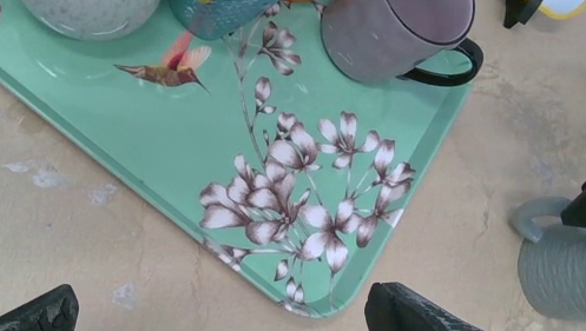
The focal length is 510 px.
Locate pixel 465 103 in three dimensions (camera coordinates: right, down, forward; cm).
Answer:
(16.3, -5.9, 50.3)

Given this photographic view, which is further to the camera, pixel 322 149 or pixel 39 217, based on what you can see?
pixel 322 149

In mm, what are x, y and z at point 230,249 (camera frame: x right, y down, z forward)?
(-45, 60, 355)

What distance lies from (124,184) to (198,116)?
74 mm

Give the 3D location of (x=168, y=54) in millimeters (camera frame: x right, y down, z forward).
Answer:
(-91, -79, 367)

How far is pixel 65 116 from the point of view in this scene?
0.324 meters

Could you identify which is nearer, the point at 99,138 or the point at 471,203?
the point at 99,138

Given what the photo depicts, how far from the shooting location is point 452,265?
451mm

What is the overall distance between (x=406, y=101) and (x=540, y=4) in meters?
0.201

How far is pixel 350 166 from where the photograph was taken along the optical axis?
1.376 feet

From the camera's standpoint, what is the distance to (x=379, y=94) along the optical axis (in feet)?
1.476

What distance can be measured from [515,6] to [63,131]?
18.26 inches

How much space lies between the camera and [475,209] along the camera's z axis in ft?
1.573

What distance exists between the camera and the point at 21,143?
1.022ft

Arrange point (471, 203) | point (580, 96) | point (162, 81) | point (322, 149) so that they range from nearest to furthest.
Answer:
point (162, 81) → point (322, 149) → point (471, 203) → point (580, 96)

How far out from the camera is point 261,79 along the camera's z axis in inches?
15.70

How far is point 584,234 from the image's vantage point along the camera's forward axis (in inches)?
17.37

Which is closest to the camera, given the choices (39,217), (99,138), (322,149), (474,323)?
(39,217)

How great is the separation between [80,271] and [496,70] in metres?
0.439

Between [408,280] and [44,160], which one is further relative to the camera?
[408,280]

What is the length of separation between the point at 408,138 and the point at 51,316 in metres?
0.375

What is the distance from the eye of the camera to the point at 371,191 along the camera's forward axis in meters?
0.423

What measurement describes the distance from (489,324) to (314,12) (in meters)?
0.315
